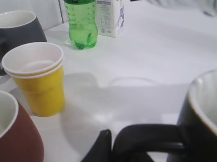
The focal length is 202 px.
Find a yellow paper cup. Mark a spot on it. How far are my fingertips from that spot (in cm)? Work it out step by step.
Where the fingertips would meet: pixel (115, 144), depth ≈ 12.0 cm
Yellow paper cup: pixel (38, 79), depth ≈ 23.0 cm
Ahead = object depth - fingertip depth = 23.0 - 12.0 = 11.0 cm
Right of the fingertips ≈ -8.6 cm
Down from the fingertips ≈ -4.5 cm
Total distance = √(ahead² + right² + down²) = √(11.0² + (-8.6)² + (-4.5)²) = 14.7 cm
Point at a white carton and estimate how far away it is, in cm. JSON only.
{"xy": [109, 16], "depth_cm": 43.8}
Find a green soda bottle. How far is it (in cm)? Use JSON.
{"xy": [81, 22], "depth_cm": 38.9}
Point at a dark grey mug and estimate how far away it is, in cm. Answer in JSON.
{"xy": [10, 34], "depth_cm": 32.0}
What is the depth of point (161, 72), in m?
0.354
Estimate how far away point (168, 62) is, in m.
0.378
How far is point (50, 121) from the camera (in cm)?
27.5
